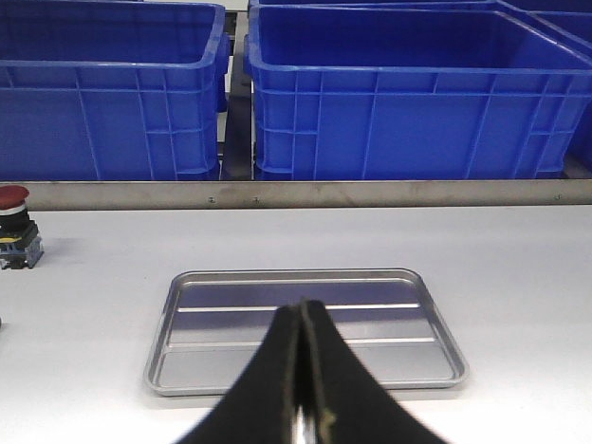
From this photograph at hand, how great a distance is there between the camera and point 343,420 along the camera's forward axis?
68mm

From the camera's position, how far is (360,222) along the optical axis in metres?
0.571

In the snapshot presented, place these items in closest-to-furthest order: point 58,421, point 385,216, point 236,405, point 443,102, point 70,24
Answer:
point 236,405 → point 58,421 → point 443,102 → point 385,216 → point 70,24

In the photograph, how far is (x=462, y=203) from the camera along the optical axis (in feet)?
2.051

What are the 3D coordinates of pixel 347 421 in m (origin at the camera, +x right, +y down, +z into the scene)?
(0.007, 0.029, 0.068)

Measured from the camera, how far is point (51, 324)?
15.56 inches

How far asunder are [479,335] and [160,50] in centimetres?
66.1

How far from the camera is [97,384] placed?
340 millimetres

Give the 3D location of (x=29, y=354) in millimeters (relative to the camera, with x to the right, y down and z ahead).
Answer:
(-205, 102, 365)

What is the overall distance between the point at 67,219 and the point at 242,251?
0.731ft

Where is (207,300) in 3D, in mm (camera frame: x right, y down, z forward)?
(-81, 71, 426)

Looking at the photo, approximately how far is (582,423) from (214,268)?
328mm

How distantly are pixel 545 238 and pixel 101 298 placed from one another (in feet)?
1.594

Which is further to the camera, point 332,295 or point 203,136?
point 203,136

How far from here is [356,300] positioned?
0.431 meters

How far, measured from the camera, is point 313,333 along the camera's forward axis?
0.315 ft

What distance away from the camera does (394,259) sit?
50.1 cm

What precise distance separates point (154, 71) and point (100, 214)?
0.619 ft

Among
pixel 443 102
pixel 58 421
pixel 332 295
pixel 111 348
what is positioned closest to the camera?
pixel 58 421

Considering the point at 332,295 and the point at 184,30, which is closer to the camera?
the point at 332,295

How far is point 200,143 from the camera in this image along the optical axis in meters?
0.561

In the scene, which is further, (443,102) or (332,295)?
(443,102)

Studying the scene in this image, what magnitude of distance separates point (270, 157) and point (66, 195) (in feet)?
0.838
